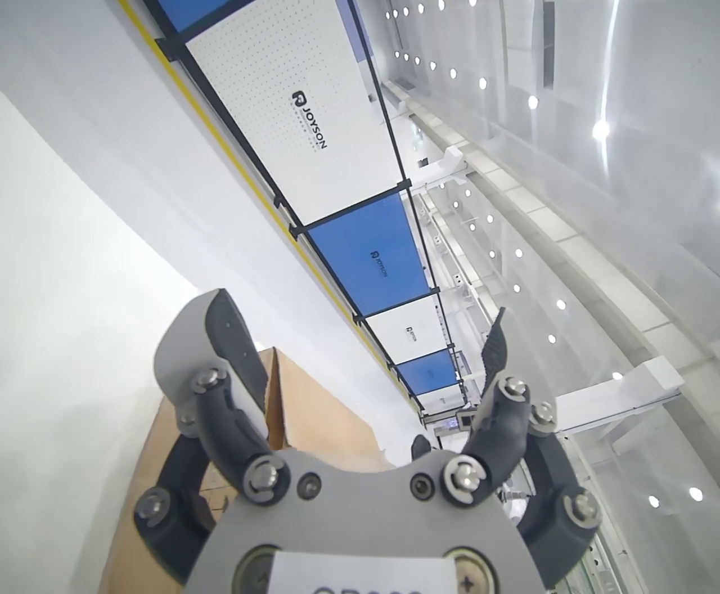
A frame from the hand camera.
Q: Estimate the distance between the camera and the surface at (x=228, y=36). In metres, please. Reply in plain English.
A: Relative to the camera, the surface at (x=228, y=36) sits at a depth of 1.58 m.
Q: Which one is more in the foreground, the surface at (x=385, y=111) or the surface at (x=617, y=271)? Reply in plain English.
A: Between the surface at (x=385, y=111) and the surface at (x=617, y=271), the one that comes first in depth is the surface at (x=385, y=111).
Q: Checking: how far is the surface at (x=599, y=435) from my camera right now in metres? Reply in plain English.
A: The distance from the camera to the surface at (x=599, y=435) comes out to 7.37 m.
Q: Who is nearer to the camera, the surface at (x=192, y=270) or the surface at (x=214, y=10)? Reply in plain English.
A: Between the surface at (x=192, y=270) and the surface at (x=214, y=10), the one more in the foreground is the surface at (x=192, y=270).
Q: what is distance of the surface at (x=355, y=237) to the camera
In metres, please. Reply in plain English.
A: The estimated depth of the surface at (x=355, y=237) from the camera is 2.74 m.
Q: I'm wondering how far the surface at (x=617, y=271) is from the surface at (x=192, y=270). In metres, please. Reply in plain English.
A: The distance separating the surface at (x=192, y=270) and the surface at (x=617, y=271) is roughly 10.31 m.
